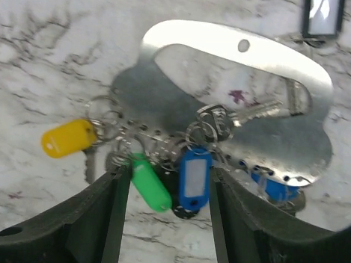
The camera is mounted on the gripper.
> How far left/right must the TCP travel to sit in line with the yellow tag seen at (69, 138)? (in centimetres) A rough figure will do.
7 centimetres to the left.
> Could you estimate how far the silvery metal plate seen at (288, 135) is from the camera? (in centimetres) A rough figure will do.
19 centimetres.
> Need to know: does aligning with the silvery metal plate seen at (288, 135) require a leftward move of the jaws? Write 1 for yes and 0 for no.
0
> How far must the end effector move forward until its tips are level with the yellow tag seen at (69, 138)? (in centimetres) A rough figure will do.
5 centimetres.
